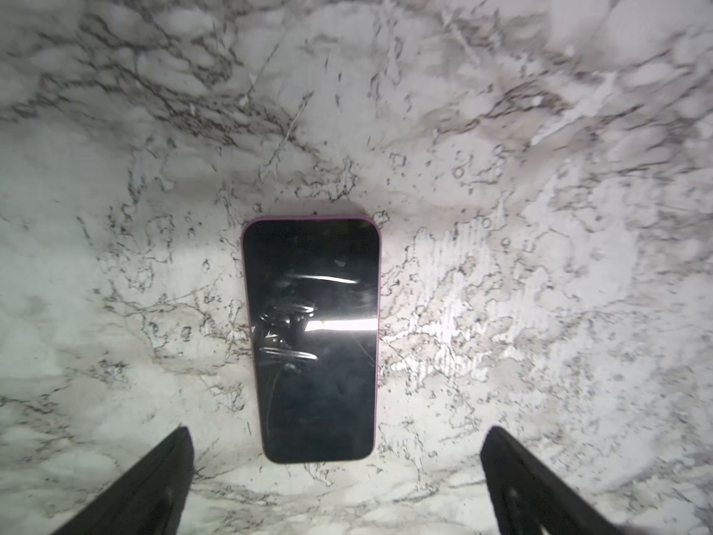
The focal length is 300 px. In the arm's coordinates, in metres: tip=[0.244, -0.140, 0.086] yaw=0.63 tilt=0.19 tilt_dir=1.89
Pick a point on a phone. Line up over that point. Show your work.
Phone: pixel (309, 259)
Spot straight below the gripper: (324, 334)
Error right in the picture ~ -0.007 m
Error up in the picture ~ 0.040 m
Picture right, in the arm's axes = (cos(yaw), sin(yaw)) = (cos(0.63), sin(0.63)) = (0.808, 0.589)
Picture up, in the arm's axes = (-sin(yaw), cos(yaw)) = (-0.589, 0.808)
Move = error right * picture right + error up * picture up = -0.007 * (0.808, 0.589) + 0.040 * (-0.589, 0.808) = (-0.029, 0.028) m
Goal = tip + move = (0.244, -0.140) + (-0.029, 0.028) = (0.215, -0.112) m
Distance to move = sqrt((-0.029)**2 + 0.028**2) = 0.040 m
Lined up before the move (within 0.02 m)? 0.040 >= 0.02, so no
